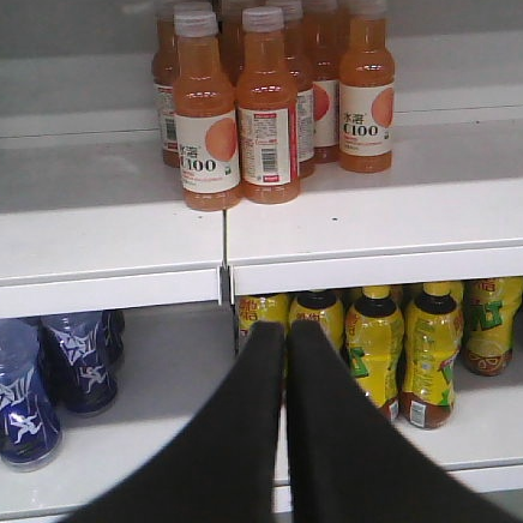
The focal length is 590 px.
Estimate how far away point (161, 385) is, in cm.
82.4
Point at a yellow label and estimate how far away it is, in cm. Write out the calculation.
Position in the image: (374, 337)
Edges: (350, 356), (398, 358)
Span in pixels = sqrt((398 - 350)^2 + (358 - 356)^2) = 48 px
Real span: about 5.6 cm
Distance = focal length * real span / span in pixels = 590 * 5.6 / 48 = 68.8 cm
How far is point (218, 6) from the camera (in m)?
0.698
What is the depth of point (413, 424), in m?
0.730
